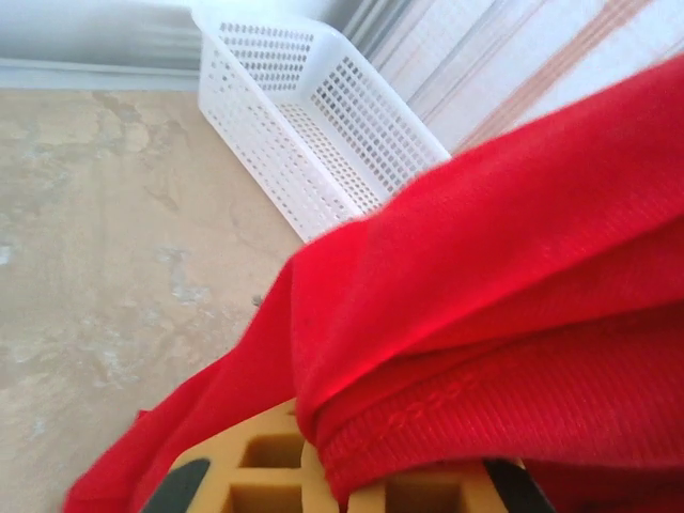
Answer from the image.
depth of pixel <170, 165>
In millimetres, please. About 407mm.
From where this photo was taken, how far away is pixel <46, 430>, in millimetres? About 239mm.
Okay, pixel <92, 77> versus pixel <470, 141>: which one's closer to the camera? Pixel <92, 77>.
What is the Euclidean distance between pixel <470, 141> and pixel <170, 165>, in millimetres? About 427mm.
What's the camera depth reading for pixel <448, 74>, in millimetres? About 609mm.
